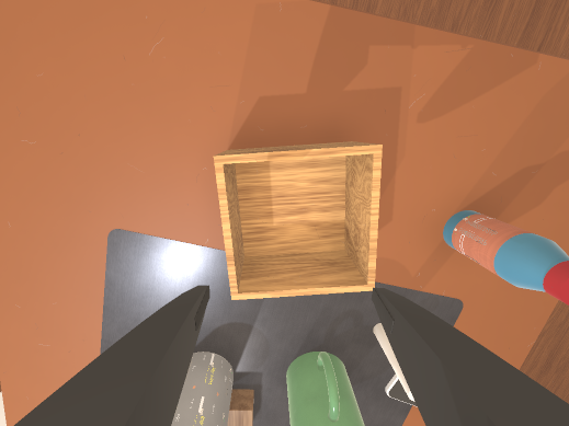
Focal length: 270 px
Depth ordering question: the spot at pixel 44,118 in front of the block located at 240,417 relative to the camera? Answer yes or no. yes
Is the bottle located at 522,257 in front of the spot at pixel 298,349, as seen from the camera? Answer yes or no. yes
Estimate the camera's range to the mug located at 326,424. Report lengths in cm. I'd say 26.4 cm.
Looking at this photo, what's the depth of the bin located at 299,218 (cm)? The bin located at 299,218 sits about 29.5 cm away.
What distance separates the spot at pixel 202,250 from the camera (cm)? Somewhere near 30.2 cm.
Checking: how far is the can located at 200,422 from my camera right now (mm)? Roughly 256 mm.
